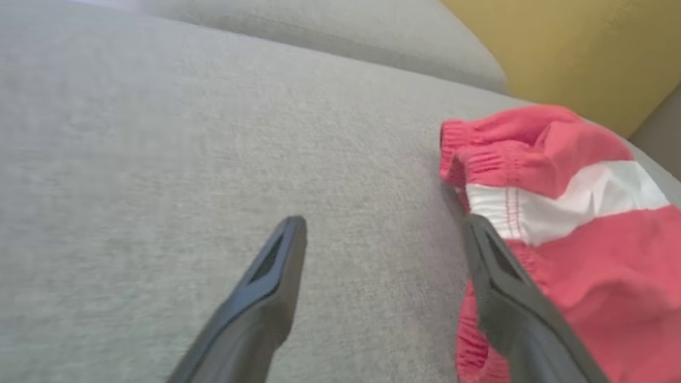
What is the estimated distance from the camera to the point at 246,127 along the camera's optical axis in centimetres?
22.0

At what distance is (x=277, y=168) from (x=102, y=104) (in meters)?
0.083

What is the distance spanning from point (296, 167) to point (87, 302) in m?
0.108

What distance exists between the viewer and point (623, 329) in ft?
0.553

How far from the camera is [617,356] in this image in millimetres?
167

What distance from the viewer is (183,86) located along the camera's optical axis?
0.228 meters

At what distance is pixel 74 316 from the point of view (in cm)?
12.3

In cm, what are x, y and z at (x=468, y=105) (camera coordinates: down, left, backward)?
(-8.2, -12.1, -37.3)

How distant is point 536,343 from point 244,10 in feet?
1.659

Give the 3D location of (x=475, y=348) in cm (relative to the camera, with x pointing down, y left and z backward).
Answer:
(5.6, -4.8, -13.8)

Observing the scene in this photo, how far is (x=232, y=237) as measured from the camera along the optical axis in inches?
6.39

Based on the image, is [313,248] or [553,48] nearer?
[313,248]

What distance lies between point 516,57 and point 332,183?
0.646 meters

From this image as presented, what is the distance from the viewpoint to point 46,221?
0.464 feet

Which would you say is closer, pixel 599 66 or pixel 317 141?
pixel 317 141

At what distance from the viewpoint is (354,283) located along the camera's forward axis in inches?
6.59

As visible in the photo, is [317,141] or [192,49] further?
[192,49]

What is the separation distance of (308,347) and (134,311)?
2.23 inches

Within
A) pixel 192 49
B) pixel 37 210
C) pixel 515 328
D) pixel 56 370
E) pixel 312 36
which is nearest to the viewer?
pixel 515 328

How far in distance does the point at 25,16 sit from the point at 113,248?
172 mm

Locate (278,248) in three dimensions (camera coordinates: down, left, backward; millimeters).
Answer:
(13, 14, -94)

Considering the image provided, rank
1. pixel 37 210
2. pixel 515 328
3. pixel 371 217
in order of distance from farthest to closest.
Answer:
pixel 371 217 → pixel 37 210 → pixel 515 328

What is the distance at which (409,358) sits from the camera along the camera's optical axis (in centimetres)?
15.1
